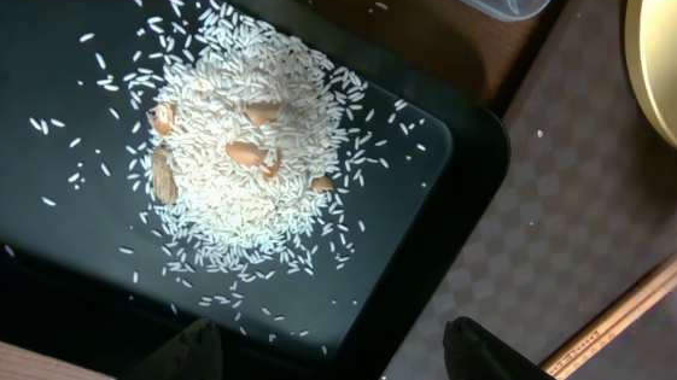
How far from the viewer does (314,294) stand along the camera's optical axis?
22.1cm

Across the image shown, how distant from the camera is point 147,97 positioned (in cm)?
18.5

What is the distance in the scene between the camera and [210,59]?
183mm

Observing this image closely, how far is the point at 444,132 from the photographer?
20.7 cm

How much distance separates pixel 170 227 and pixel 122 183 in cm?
3.2

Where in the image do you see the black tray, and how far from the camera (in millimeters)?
[24,235], 194 millimeters

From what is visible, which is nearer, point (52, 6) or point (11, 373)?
point (52, 6)

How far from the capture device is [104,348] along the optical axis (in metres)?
0.18

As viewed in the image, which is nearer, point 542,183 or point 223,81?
point 223,81

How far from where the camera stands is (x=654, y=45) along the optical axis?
205mm

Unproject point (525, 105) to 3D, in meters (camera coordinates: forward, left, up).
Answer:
(0.209, -0.098, 0.044)

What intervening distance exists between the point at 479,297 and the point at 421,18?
160 mm

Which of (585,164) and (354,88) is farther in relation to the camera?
(585,164)

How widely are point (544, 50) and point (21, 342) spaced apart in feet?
0.93

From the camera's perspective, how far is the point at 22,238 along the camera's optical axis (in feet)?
0.64

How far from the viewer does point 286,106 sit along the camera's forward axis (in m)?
0.19

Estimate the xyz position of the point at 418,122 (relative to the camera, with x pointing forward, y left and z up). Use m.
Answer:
(0.204, -0.041, 0.035)

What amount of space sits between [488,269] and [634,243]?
0.304 ft
